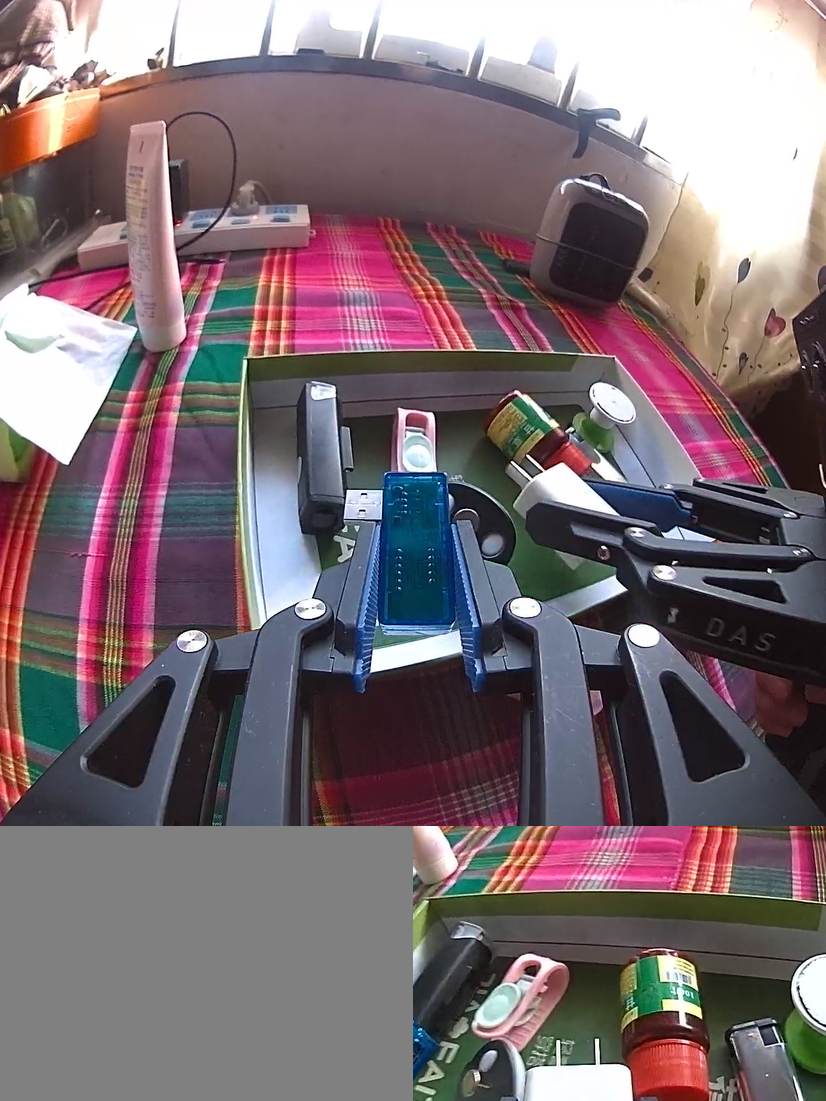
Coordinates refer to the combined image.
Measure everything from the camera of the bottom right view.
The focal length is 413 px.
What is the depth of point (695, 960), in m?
0.180
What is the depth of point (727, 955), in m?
0.172
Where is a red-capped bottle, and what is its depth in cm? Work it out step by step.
Position in the image: (664, 1019)
Edge pixels: (620, 1034), (707, 1031)
Size in the image = sqrt((707 - 620)^2 + (1034 - 1031)^2) = 87 px
True size ≈ 3.0 cm
Depth = focal length * true size / size in the image = 413 * 3.0 / 87 = 14.2 cm
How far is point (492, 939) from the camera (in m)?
0.224
